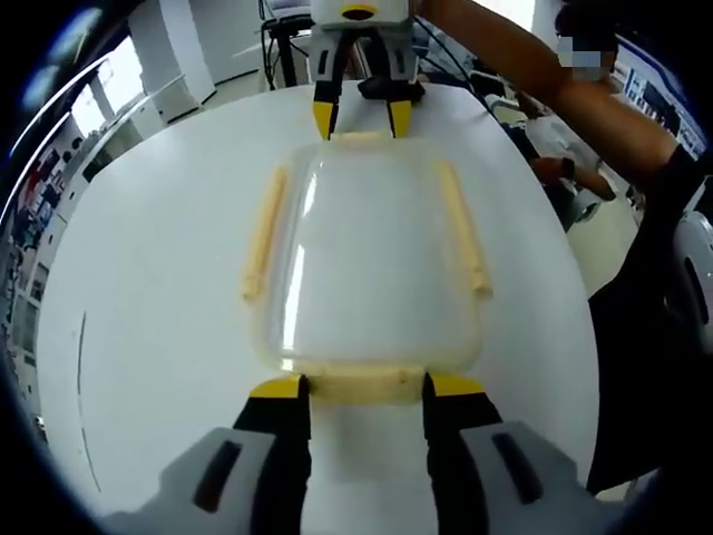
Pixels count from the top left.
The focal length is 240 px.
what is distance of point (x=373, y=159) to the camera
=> Depth: 8.0 inches.
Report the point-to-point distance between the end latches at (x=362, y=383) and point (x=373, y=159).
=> About 7.3 inches.
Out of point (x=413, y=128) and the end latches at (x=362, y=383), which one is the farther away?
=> It's point (x=413, y=128).
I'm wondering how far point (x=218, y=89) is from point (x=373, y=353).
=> Estimated: 188.3 inches.
